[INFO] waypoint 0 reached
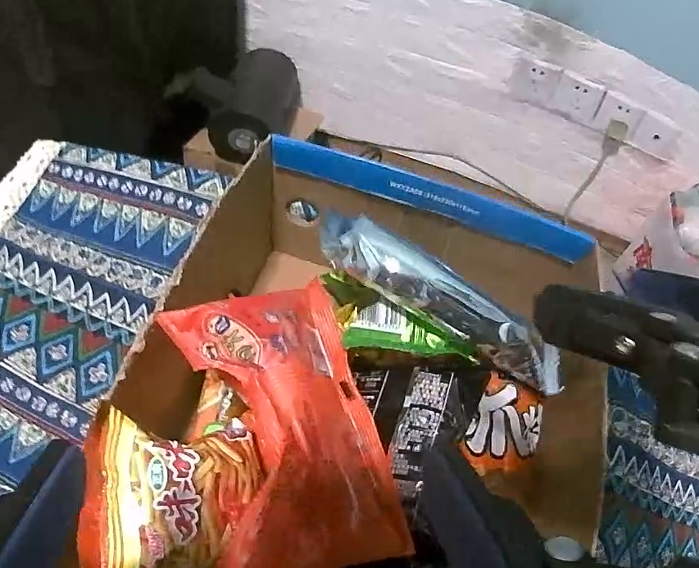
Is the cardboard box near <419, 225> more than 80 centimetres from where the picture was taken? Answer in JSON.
{"value": false}
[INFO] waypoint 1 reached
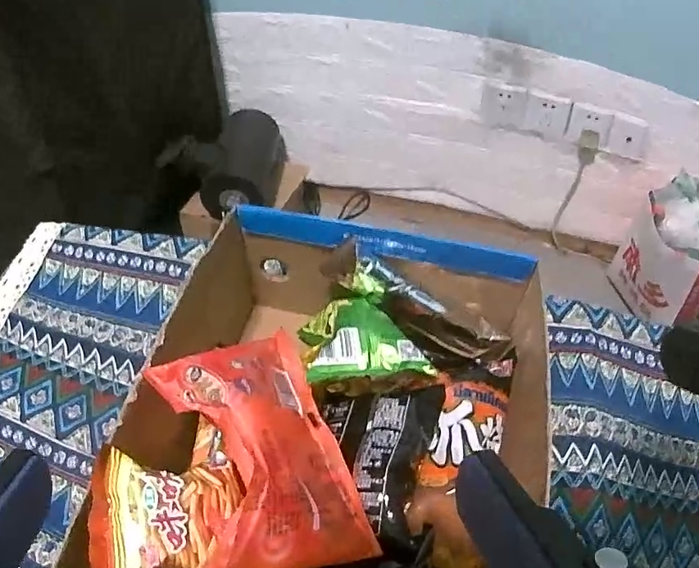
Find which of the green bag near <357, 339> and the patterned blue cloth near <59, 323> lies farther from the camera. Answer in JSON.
{"value": "patterned blue cloth"}
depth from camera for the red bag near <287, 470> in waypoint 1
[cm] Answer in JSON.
{"value_cm": 22.2}
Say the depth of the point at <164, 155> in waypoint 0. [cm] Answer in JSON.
{"value_cm": 78.1}
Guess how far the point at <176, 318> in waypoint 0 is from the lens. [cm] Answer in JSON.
{"value_cm": 21.1}
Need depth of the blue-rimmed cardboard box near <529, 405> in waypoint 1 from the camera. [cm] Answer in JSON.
{"value_cm": 28.9}
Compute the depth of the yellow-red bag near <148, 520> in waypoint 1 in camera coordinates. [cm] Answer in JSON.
{"value_cm": 19.9}
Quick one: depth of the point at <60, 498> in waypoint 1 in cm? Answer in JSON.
{"value_cm": 31.2}
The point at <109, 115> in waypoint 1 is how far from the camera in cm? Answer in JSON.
{"value_cm": 62.5}
